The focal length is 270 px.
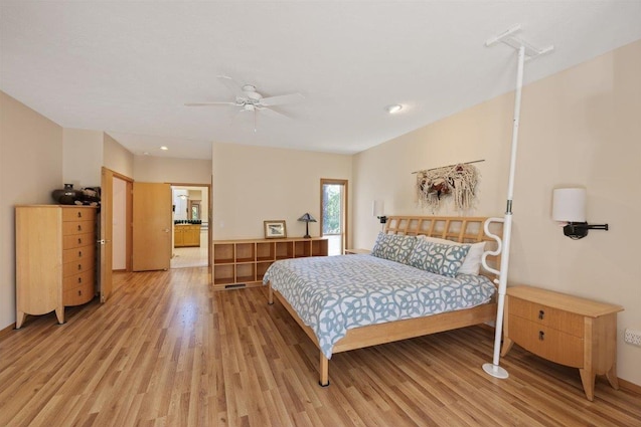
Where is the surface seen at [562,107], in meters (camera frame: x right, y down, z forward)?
(2.29, -1.01, 2.51)

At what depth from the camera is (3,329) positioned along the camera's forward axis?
2954mm

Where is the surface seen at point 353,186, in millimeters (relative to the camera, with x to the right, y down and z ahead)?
(770, -628, 6123)

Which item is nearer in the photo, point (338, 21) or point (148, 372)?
point (338, 21)

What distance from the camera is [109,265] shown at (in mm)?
4157

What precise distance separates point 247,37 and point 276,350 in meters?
2.80

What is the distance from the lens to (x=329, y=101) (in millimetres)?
3173

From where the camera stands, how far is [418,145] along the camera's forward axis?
4215mm

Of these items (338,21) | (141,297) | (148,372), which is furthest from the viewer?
(141,297)

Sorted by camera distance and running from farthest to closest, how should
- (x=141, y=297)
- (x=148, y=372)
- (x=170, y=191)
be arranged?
(x=170, y=191) > (x=141, y=297) > (x=148, y=372)

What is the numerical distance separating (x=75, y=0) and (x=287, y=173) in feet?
13.2

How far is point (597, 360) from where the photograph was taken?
6.49 ft

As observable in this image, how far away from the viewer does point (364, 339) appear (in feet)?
7.67

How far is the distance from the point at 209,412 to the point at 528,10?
3.45 meters

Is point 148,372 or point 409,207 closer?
point 148,372

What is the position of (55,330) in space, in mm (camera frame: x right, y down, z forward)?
(-3083, 1360, 3102)

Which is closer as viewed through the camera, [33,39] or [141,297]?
[33,39]

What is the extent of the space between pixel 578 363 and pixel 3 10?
4.72 meters

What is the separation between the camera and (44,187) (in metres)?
3.70

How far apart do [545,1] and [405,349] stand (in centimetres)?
300

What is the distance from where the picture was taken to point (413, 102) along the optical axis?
10.5ft

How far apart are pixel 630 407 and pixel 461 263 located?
147 cm

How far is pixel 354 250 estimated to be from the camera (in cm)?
526
